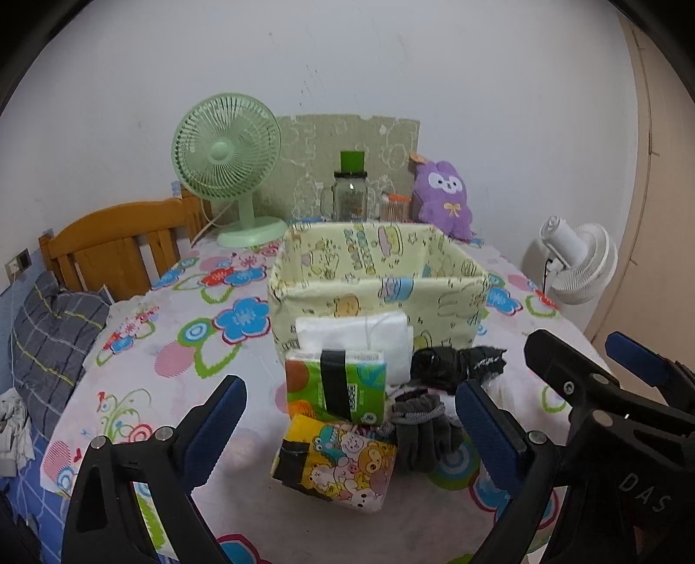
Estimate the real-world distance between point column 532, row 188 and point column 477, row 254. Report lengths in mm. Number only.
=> 430
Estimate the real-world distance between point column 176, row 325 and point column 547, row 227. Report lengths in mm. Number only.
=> 916
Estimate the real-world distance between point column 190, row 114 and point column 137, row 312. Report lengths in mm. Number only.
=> 358
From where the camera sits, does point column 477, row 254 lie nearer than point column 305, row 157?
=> yes
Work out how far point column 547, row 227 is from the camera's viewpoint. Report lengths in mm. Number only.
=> 614
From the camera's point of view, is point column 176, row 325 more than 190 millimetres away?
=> yes
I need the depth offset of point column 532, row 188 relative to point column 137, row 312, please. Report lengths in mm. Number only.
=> 328
